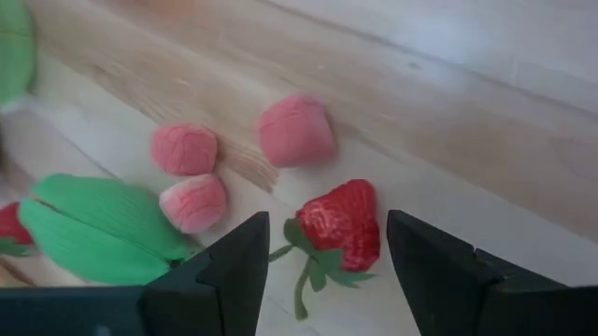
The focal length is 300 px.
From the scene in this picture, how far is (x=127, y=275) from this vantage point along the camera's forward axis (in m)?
0.13

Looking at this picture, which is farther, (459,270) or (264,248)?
(264,248)

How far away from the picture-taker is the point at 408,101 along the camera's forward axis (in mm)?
114

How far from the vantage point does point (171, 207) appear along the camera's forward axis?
0.13m

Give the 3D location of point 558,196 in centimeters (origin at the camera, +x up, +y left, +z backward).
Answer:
(-0.9, -8.3, -9.7)

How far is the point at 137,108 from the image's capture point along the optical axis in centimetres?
17.3

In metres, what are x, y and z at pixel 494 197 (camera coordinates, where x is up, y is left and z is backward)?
(-0.009, -0.067, -0.104)

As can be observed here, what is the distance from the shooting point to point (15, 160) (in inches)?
9.01

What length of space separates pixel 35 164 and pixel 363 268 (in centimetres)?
24.6

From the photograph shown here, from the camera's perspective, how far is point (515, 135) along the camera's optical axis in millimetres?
101

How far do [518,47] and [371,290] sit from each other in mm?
102

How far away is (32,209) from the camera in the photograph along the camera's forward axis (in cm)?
14.5

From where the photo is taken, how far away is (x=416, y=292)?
0.279 ft

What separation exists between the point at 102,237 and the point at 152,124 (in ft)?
0.21

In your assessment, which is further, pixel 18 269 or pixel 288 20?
pixel 18 269

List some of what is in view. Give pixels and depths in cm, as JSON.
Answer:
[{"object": "strawberry", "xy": [344, 224], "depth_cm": 9.9}]

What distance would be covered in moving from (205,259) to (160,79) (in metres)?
0.13

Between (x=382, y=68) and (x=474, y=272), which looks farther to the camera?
(x=382, y=68)
